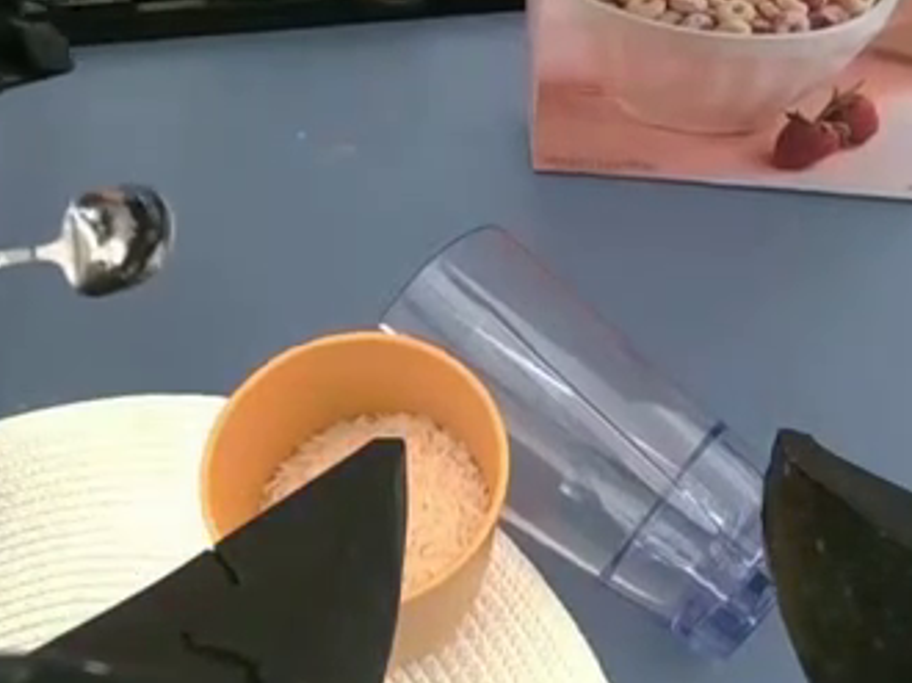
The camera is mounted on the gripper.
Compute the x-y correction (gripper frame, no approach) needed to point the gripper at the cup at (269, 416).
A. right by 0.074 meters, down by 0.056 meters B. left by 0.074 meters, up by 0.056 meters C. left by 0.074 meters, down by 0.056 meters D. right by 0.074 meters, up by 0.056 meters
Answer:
C.
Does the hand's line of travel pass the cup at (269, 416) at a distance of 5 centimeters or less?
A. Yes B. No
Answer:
B.
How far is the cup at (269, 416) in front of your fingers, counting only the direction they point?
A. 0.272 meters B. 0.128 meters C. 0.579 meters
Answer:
B.
